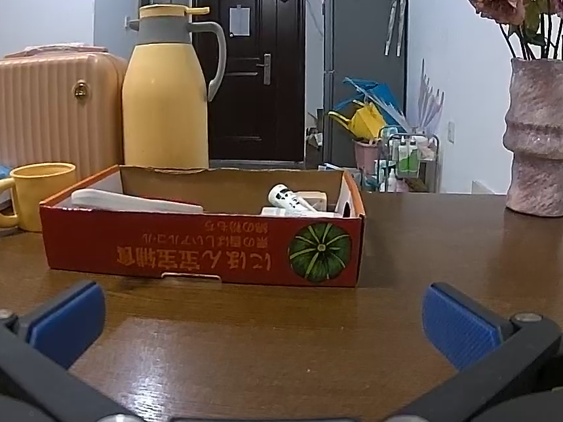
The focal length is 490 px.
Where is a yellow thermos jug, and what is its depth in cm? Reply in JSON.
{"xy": [166, 90], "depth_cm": 72.4}
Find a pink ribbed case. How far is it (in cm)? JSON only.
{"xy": [38, 105], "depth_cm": 73.1}
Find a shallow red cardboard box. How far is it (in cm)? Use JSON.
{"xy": [198, 252], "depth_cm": 45.4}
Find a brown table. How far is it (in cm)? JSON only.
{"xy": [264, 341], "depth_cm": 35.7}
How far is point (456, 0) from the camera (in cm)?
186.9
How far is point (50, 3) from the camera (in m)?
2.816
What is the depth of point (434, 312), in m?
0.124
